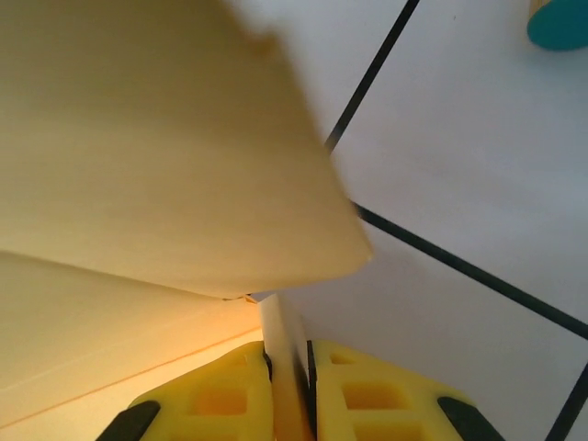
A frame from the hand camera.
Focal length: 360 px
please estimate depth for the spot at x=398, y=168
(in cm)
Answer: 11.9
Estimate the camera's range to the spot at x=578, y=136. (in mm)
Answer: 108
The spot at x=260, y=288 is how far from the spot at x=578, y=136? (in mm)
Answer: 108
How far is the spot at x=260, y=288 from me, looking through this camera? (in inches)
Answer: 4.8
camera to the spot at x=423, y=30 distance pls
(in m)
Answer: 0.123
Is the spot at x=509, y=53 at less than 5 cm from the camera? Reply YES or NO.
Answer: NO.
